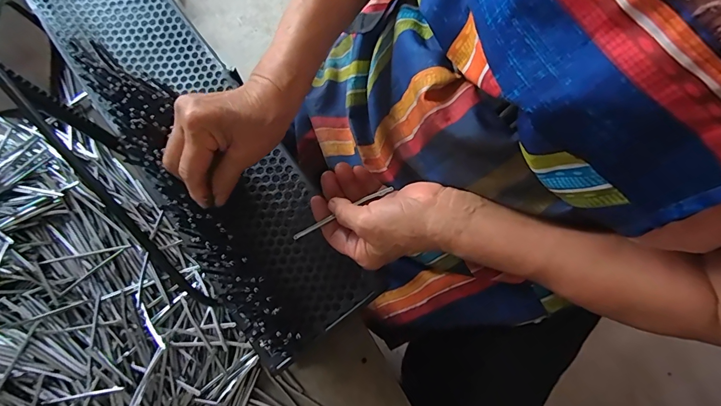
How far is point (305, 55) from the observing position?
1.090 feet

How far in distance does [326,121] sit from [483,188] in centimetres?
24.4

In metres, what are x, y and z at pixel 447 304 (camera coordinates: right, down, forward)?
(0.110, 0.126, 0.476)

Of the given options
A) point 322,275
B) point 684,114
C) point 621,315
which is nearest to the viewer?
point 684,114

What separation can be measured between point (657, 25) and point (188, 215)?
1.185 ft

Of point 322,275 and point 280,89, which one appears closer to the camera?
point 280,89

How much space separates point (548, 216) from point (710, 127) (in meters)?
0.145

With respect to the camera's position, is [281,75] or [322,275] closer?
[281,75]

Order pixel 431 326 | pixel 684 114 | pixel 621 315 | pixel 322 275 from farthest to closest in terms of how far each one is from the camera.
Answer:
pixel 431 326 → pixel 322 275 → pixel 621 315 → pixel 684 114

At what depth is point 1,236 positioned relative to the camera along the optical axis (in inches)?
17.52

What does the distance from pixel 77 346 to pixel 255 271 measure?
0.243 metres

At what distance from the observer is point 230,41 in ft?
3.733

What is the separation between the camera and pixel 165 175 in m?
0.369

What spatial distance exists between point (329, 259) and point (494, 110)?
0.706ft

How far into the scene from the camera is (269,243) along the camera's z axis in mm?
405

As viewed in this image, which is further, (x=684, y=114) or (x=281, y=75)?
(x=281, y=75)

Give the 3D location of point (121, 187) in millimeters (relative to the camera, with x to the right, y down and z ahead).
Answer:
(-310, -20, 492)

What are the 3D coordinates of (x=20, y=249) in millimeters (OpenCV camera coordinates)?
(-405, 55, 452)

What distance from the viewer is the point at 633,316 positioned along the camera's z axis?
0.280m

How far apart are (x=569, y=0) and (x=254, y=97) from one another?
0.779 ft

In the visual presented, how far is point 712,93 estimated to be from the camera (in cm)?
15.2

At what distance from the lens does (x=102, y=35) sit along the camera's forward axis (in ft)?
1.503

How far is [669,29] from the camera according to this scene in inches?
5.83
